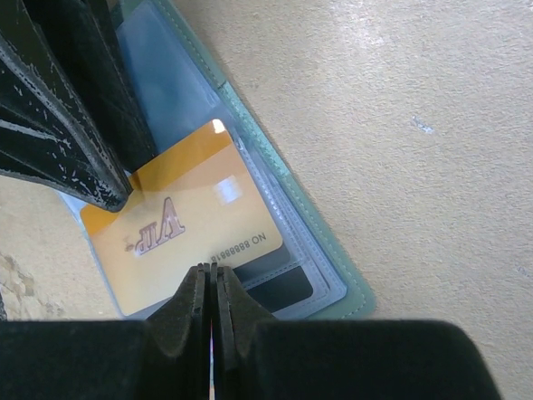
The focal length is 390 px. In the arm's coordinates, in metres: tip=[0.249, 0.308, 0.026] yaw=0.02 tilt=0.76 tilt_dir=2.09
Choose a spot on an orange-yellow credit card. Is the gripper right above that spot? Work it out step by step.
Orange-yellow credit card: at (193, 219)
Where the gripper would land: (233, 267)
Offset right in the picture ≈ -0.013 m
Offset up in the picture ≈ 0.022 m
Picture right, in the arm's axes = (cos(yaw), sin(yaw)) = (cos(0.02), sin(0.02)) = (1.000, 0.020)
Picture up, in the arm's axes = (-sin(yaw), cos(yaw)) = (-0.020, 1.000)
Move = offset right × picture right + offset up × picture up = -0.013 × (1.000, 0.020) + 0.022 × (-0.020, 1.000) = (-0.013, 0.022) m
Goal = tip + move = (0.249, 0.308) + (-0.013, 0.022) = (0.236, 0.330) m
Distance to move = √((-0.013)² + 0.022²) = 0.026 m
Lined up (within 0.02 m)? 0.026 ≥ 0.02, so no
